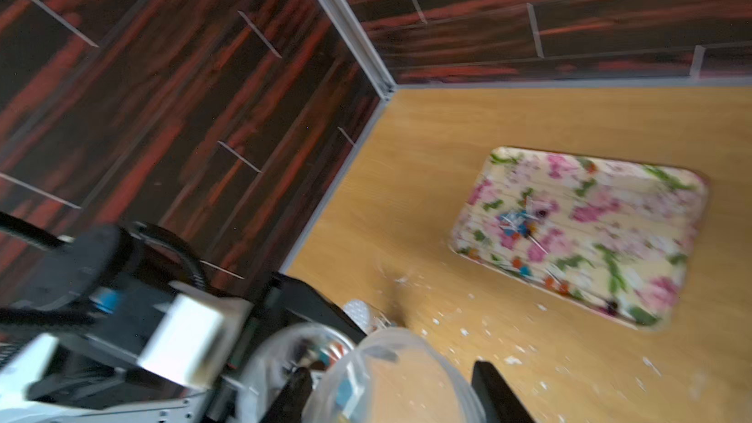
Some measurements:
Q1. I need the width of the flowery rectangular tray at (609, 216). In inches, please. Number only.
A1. 8.3

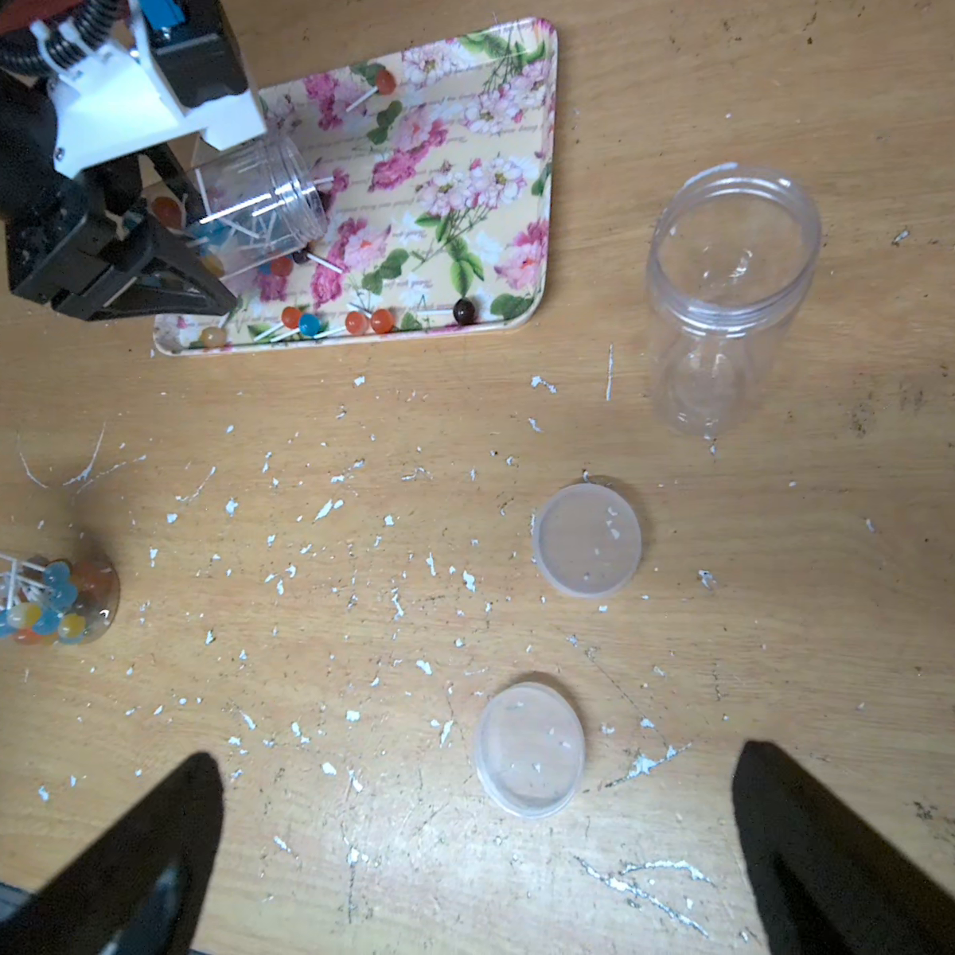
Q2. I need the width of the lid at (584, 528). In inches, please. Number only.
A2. 2.1

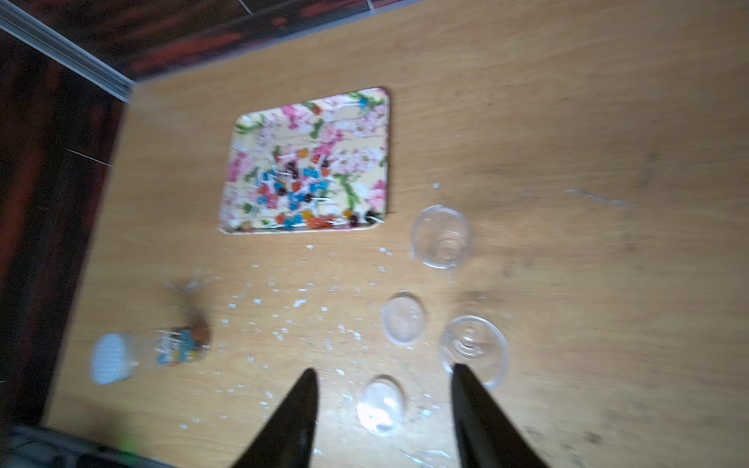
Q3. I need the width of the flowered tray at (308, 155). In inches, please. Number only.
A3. 8.4

